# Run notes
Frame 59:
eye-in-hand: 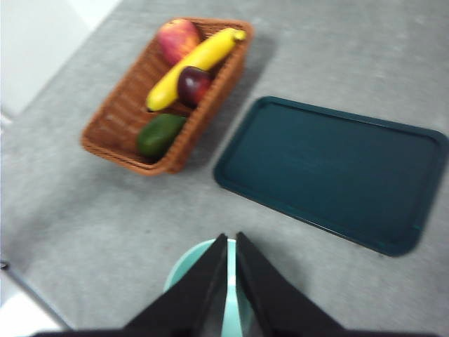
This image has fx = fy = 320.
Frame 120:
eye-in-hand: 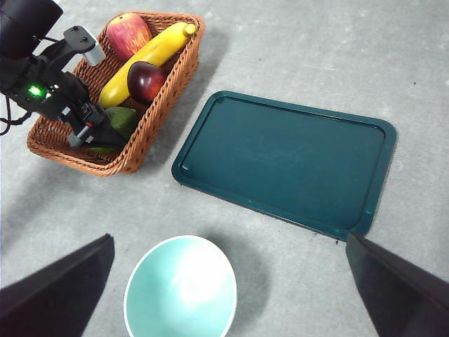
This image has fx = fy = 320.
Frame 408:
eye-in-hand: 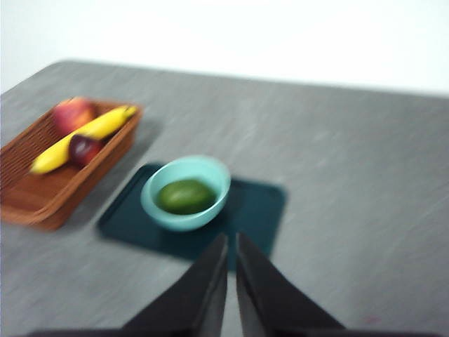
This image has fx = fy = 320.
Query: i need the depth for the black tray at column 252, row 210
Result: About 48.6 cm
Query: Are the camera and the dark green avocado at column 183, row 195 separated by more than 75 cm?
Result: No
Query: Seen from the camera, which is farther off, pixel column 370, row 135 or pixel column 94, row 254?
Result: Pixel column 370, row 135
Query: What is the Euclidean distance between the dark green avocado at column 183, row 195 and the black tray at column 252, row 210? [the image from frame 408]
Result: About 10.8 cm
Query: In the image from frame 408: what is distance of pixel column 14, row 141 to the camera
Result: About 55.9 cm
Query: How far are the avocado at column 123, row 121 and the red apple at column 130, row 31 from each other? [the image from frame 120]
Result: About 16.6 cm
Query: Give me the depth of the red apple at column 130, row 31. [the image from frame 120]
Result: About 51.2 cm
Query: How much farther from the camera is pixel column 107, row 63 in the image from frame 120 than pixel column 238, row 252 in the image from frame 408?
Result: 44.8 cm
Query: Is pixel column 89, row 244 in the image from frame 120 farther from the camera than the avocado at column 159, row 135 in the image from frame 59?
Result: No
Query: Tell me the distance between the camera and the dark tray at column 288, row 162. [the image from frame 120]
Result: About 41.2 cm
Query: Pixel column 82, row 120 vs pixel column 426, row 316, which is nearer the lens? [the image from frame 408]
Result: Pixel column 426, row 316
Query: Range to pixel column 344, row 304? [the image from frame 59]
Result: About 33.2 cm
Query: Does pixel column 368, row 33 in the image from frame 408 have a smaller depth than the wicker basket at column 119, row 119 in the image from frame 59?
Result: No
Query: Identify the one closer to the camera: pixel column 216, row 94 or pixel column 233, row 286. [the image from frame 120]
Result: Pixel column 233, row 286
